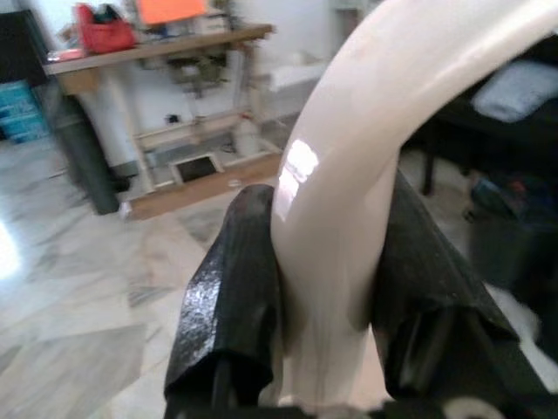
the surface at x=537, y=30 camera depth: 2.8 inches
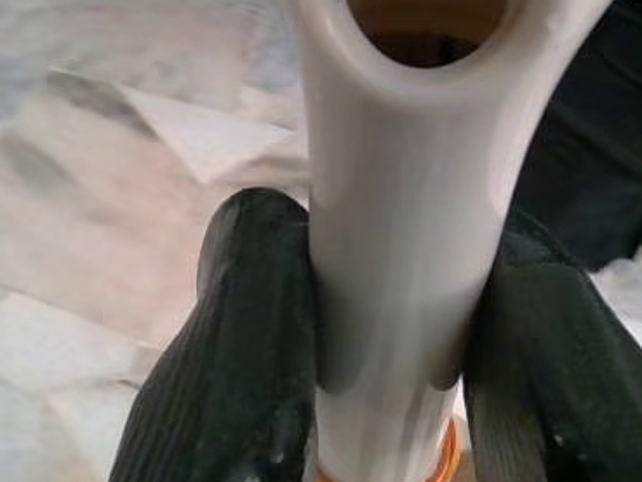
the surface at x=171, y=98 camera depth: 45.3 inches
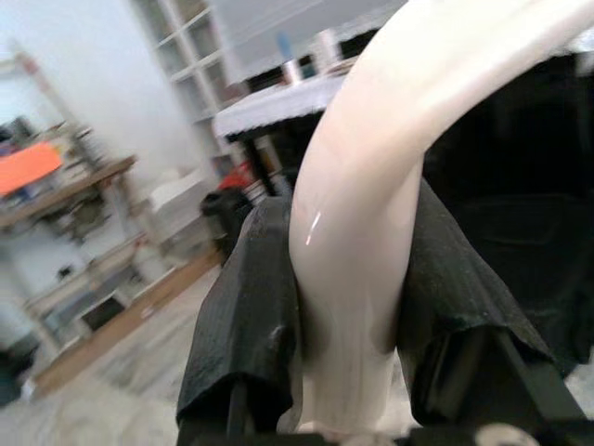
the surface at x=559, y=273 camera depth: 32.9 inches
